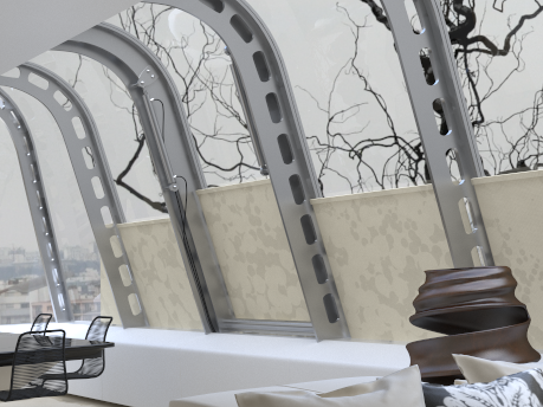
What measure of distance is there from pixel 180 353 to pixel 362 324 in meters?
1.84

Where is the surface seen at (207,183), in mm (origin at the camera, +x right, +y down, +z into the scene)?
(-525, -159, 8608)

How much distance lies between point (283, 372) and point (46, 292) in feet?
16.4

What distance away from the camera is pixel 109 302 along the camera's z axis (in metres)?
10.7

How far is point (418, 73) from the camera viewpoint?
608 centimetres

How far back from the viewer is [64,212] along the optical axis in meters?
11.0

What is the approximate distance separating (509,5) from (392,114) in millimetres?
1163

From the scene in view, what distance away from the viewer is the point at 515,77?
5836 mm

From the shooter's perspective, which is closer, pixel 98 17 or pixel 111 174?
pixel 98 17

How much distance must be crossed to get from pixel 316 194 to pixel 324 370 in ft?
4.18

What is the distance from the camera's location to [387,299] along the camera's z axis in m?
7.13

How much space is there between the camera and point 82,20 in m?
6.71

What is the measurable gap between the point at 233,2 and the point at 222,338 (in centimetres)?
272

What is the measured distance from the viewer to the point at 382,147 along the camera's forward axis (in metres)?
6.82

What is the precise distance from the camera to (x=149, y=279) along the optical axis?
32.2 feet

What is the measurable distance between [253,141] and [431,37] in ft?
5.58

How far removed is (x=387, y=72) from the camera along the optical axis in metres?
6.59

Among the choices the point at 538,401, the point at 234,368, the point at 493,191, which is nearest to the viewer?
the point at 538,401

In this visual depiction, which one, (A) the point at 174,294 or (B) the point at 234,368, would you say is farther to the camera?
(A) the point at 174,294

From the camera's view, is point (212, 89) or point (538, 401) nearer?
point (538, 401)

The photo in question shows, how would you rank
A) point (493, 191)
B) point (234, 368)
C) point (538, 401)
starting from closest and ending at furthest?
1. point (538, 401)
2. point (493, 191)
3. point (234, 368)

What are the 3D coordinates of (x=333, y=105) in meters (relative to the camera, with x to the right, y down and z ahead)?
(0.40, -0.64, 7.08)

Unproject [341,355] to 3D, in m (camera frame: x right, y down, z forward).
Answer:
(0.46, 1.01, 6.99)
